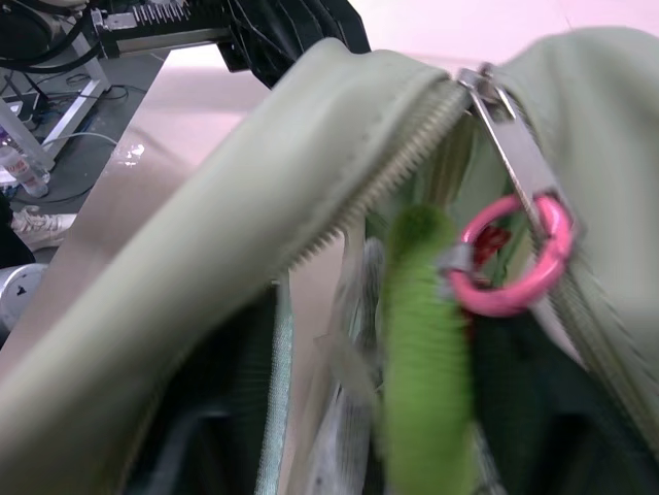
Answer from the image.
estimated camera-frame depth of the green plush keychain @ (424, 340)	8 cm
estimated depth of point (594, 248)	7 cm
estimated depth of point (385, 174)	7 cm
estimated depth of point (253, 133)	7 cm
